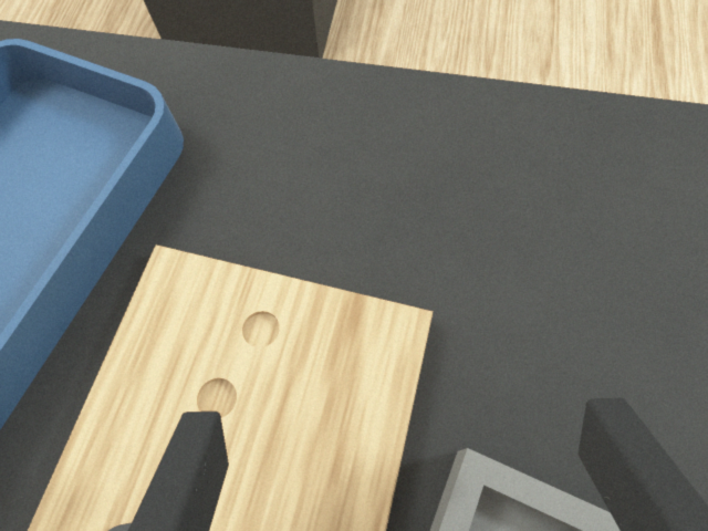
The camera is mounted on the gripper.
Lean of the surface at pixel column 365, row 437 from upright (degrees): 90
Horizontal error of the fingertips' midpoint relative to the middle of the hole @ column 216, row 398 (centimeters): 7
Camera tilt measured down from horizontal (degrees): 67
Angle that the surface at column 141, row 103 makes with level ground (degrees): 90
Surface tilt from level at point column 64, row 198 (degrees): 0
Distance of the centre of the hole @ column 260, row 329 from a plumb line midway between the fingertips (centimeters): 7
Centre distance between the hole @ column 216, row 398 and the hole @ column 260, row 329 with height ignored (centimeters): 3
